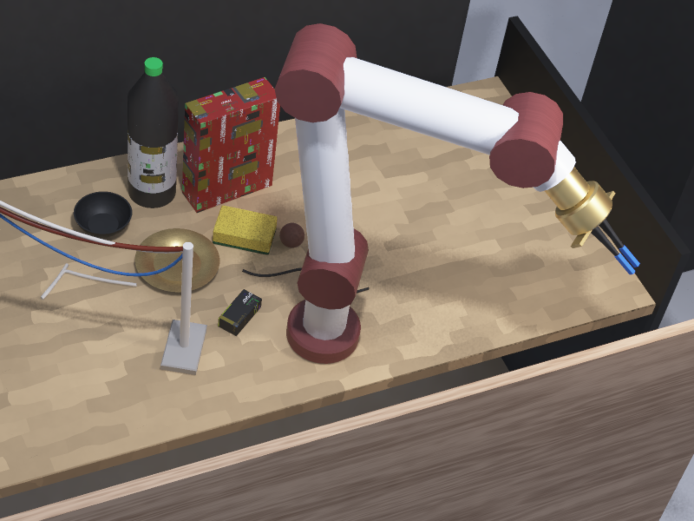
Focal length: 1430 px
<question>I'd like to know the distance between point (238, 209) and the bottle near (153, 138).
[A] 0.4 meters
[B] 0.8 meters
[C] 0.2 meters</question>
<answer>C</answer>
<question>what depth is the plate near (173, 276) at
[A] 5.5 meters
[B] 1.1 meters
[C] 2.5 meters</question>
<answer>C</answer>
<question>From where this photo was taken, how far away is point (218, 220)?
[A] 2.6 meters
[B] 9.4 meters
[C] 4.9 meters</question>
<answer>A</answer>
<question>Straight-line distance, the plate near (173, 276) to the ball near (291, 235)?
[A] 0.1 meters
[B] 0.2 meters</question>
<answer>B</answer>
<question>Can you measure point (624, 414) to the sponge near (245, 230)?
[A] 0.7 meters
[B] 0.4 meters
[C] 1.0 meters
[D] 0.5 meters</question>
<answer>A</answer>
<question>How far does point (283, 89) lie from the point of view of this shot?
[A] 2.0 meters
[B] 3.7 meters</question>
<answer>A</answer>
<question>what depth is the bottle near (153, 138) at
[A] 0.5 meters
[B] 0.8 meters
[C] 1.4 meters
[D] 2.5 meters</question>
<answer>D</answer>
